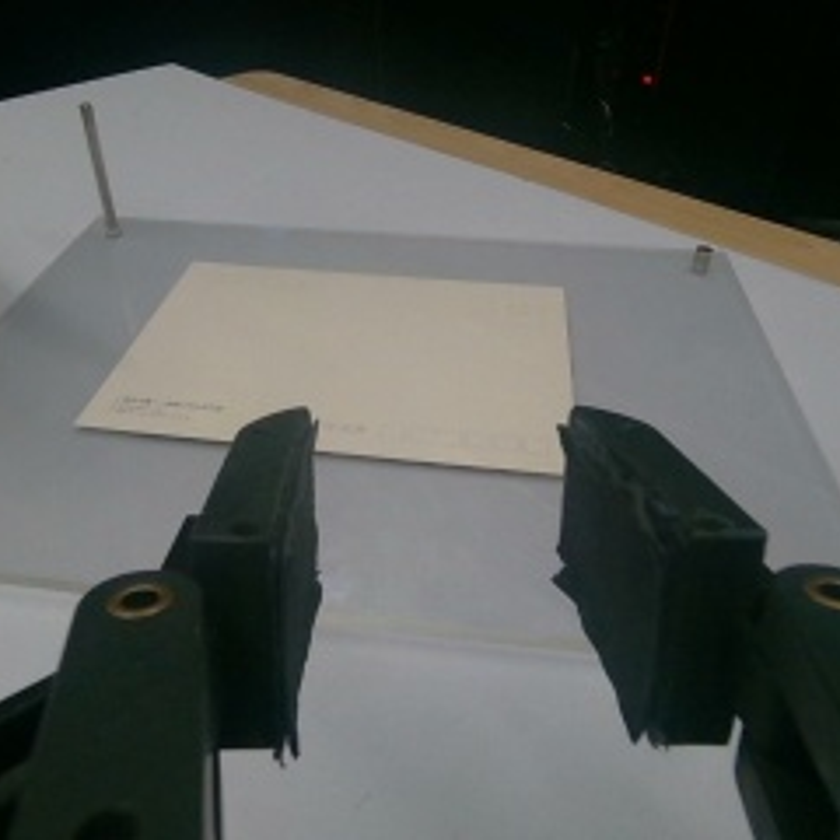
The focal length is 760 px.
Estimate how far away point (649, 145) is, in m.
1.946
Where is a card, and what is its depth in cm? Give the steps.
Pixel: (351, 358)
Edges: (135, 341), (571, 383)
Span in the image = sqrt((571 - 135)**2 + (383 - 341)**2) = 438 px
Physical span ~ 18.4 cm
Depth = focal length * physical span / span in the image = 760 * 18.4 / 438 = 31.9 cm
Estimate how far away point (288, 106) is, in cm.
58.9
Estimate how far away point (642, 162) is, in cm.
198.2
